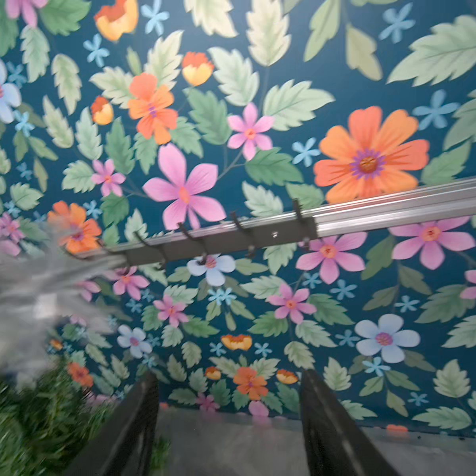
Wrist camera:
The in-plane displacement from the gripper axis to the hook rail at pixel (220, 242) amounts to 0.4 centimeters left and 9.7 centimeters down.
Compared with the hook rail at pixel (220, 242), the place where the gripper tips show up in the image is lower.
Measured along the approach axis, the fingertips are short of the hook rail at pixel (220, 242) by 27.4 centimeters.
